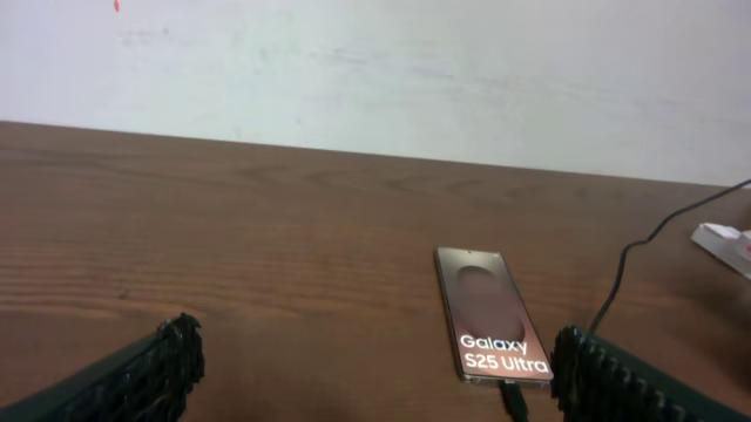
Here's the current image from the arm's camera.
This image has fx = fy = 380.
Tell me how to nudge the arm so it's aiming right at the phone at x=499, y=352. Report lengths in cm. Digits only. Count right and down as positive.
[9.8, 16.3]
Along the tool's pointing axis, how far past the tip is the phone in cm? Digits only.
15.3
